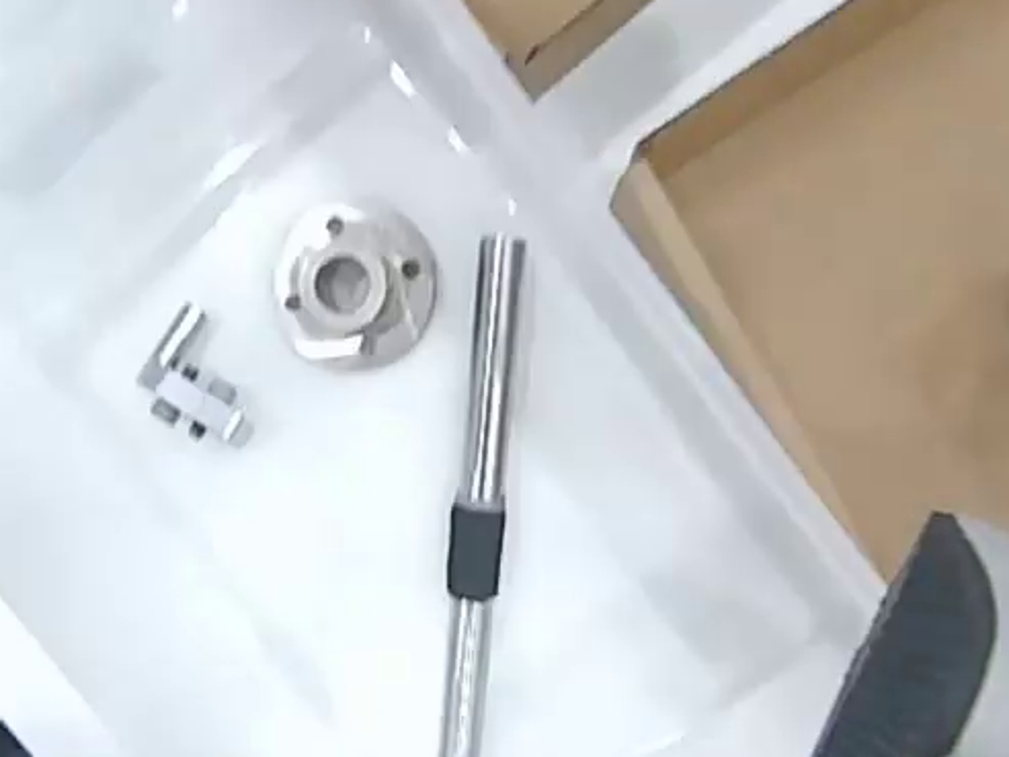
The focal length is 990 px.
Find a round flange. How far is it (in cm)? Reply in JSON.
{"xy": [353, 271], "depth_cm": 34.2}
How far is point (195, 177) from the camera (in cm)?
34.9
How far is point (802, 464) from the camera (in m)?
0.264
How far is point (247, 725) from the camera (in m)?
0.382
